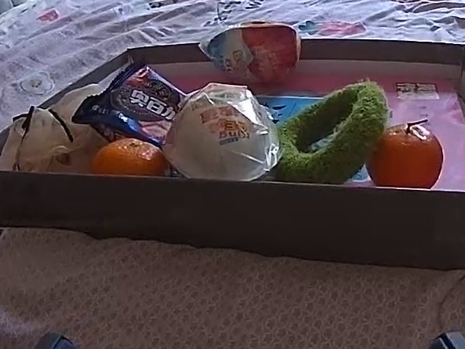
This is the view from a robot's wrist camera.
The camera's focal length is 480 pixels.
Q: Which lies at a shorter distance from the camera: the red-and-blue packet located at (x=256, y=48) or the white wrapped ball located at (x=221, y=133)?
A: It's the white wrapped ball.
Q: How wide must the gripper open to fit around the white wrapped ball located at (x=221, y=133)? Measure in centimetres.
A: The white wrapped ball located at (x=221, y=133): about 5.0 centimetres.
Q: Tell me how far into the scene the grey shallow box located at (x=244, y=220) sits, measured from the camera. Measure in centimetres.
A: About 19.8 centimetres from the camera.
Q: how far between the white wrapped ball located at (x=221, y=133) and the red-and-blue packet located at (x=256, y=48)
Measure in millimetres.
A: Just about 158 millimetres.
